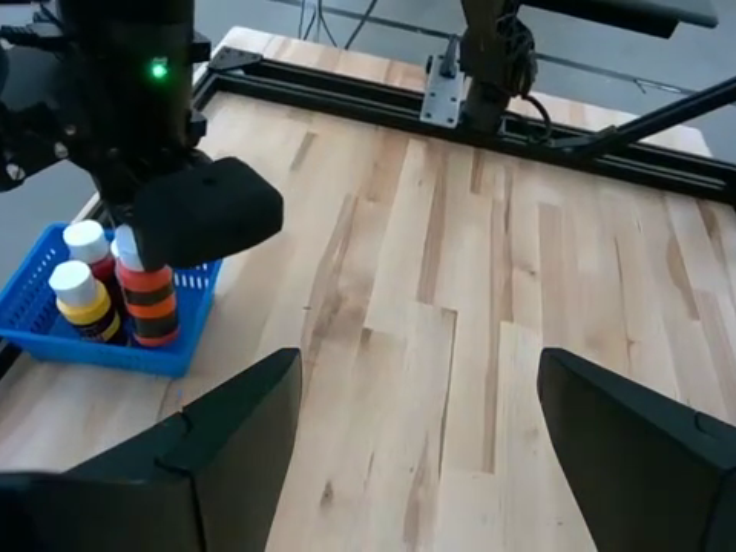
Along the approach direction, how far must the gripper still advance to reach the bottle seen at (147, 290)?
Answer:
21.1 cm
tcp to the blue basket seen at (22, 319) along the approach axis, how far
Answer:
26.4 cm
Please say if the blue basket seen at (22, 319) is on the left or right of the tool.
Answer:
left
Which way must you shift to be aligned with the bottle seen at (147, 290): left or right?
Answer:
left
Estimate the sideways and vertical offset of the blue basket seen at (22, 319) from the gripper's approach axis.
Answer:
left: 29.8 cm, down: 10.9 cm
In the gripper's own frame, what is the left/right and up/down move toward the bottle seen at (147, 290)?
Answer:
left: 16.5 cm, down: 6.4 cm
